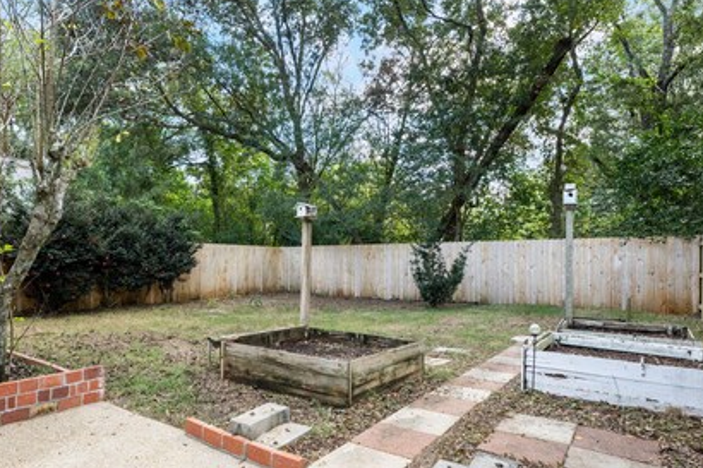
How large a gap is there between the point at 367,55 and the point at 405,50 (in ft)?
3.33

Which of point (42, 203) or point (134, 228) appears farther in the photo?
point (134, 228)

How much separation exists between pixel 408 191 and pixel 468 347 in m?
6.22

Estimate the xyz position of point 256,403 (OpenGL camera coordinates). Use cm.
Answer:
(-71, -125, -326)

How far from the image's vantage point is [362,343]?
180 inches

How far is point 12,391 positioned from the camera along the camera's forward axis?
2.72 meters

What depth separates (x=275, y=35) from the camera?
40.7 feet

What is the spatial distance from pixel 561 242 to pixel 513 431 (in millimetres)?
7767

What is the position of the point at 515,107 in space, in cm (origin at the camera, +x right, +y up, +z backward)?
(380, 300, -1184)

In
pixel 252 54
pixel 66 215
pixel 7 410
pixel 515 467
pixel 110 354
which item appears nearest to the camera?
pixel 515 467

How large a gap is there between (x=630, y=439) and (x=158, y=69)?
6.91m

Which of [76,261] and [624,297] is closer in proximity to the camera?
[76,261]

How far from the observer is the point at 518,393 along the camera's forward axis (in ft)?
12.6

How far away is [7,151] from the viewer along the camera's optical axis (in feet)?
10.1

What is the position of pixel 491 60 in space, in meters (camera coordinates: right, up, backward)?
(3.31, 4.21, -12.12)

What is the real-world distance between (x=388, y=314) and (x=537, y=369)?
5.18 m

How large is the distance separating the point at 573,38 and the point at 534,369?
1043cm

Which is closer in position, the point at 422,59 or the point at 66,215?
the point at 66,215

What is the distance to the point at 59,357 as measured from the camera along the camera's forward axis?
14.3 ft

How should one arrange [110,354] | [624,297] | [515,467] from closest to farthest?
[515,467], [110,354], [624,297]

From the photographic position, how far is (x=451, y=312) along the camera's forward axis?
926 centimetres

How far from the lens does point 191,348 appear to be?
5.06 meters

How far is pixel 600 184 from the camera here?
1352cm
